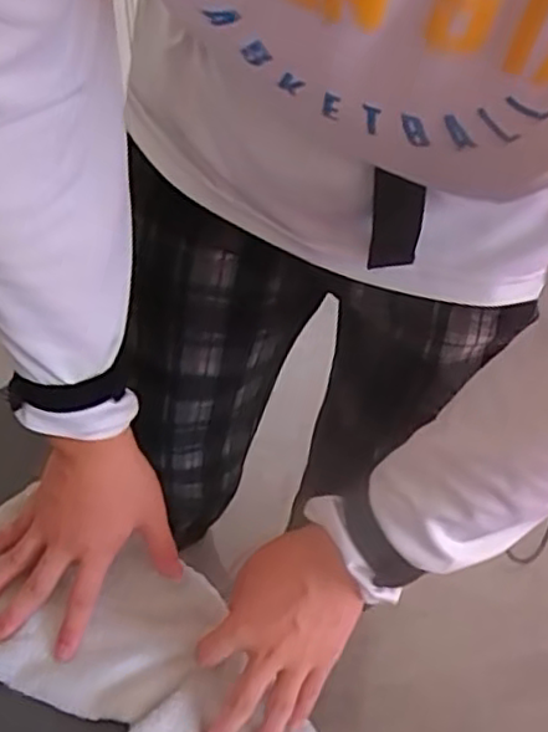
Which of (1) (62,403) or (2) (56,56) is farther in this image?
(1) (62,403)

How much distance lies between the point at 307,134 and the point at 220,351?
25.6 centimetres

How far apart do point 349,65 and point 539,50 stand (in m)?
0.078

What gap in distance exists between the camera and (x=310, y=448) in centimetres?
91.6

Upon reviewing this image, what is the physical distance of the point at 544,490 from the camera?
1.250 ft

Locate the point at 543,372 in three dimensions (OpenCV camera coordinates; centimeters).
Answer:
(12.7, 0.3, 36.2)

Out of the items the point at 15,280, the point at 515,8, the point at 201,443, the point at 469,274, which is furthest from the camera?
the point at 201,443

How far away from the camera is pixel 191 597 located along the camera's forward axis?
58.7 centimetres

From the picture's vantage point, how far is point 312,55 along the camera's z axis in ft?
1.070

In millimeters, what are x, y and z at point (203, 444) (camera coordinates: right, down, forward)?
(-77, 86, 840)

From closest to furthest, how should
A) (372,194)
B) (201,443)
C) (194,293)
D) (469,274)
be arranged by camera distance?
1. (372,194)
2. (469,274)
3. (194,293)
4. (201,443)

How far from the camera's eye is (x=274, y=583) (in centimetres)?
48.8

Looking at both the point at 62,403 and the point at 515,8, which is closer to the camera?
the point at 515,8

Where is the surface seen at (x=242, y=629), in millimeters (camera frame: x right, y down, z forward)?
(-20, 172, 494)

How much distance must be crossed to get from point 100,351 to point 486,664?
914mm

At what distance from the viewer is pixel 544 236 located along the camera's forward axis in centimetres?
50.2

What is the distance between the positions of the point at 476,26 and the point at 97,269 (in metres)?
0.251

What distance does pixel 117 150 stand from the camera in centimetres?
43.2

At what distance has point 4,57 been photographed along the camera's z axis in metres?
0.338

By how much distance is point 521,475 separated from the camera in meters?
0.379

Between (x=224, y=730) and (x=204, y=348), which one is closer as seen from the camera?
(x=224, y=730)

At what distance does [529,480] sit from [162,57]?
353mm

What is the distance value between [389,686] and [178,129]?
883 mm
